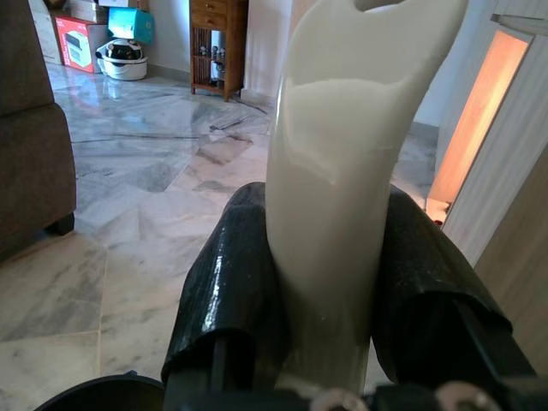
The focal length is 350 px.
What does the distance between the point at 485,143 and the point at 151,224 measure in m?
1.098

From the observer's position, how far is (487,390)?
7.2cm

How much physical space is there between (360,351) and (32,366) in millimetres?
1022

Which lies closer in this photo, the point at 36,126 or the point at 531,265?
the point at 531,265

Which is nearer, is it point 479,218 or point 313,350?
point 313,350

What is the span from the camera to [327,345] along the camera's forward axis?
0.066m

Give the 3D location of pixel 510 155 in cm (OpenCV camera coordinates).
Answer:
(47.7, -9.5, 70.2)

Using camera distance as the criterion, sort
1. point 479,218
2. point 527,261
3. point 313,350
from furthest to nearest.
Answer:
point 479,218
point 527,261
point 313,350

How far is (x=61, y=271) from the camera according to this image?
1.047 m

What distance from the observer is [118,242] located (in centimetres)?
117.6

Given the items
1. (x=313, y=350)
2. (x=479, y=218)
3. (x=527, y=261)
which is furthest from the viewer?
(x=479, y=218)

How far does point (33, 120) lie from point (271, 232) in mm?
1071

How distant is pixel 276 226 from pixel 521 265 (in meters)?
0.658

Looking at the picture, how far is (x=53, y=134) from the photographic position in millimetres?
955

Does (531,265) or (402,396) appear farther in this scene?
(531,265)

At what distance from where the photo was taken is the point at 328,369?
2.72 inches

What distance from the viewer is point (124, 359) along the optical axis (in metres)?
0.849

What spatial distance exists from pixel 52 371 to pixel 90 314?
0.152 metres

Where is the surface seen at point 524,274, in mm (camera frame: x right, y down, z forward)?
(413, 120, 576)

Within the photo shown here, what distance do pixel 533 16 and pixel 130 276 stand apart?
1346mm

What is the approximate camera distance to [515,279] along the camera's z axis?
0.587 meters

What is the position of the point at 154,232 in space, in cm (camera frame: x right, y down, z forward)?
(-43.0, 10.8, 124.0)

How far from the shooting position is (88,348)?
862 millimetres
